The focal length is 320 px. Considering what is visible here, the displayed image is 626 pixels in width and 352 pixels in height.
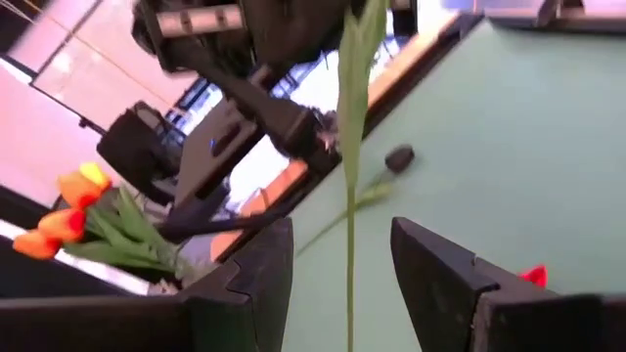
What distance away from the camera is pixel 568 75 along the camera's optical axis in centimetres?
39.1

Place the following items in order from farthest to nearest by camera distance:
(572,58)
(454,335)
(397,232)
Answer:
(572,58)
(397,232)
(454,335)

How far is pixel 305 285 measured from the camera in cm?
48.1

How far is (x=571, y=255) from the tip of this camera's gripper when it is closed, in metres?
0.279

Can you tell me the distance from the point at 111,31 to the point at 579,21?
10.203ft

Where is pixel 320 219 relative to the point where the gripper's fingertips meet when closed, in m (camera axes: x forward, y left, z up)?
(0.434, 0.009, -0.055)

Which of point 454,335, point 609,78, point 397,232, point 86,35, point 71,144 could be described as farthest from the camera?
point 71,144

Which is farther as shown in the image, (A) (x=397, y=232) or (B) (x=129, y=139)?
(B) (x=129, y=139)

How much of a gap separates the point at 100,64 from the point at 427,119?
3.018m

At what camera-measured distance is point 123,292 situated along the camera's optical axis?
241.6 centimetres

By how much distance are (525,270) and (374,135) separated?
34.6cm

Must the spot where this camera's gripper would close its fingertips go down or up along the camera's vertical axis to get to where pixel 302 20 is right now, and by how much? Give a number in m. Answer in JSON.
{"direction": "up", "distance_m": 0.098}

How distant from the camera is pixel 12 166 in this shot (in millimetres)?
2771

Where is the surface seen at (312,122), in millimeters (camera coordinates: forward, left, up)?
(543, 11, 91)

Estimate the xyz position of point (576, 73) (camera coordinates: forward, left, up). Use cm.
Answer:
(38.6, -31.5, 12.5)

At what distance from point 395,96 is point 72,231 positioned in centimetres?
54.3

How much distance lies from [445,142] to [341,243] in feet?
0.702

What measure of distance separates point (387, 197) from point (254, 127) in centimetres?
57.1

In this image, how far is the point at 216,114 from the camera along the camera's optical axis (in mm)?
1232

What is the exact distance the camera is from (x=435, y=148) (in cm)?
46.6

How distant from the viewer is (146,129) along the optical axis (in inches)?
80.25

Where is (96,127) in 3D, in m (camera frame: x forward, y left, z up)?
(2.788, 1.974, 0.430)

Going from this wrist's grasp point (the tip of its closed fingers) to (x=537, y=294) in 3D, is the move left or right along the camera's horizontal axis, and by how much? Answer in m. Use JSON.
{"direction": "right", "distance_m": 0.031}

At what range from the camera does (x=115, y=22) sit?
8.355ft

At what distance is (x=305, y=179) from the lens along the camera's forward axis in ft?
2.086

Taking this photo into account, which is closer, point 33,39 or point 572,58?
point 572,58

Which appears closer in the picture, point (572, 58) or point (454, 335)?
point (454, 335)
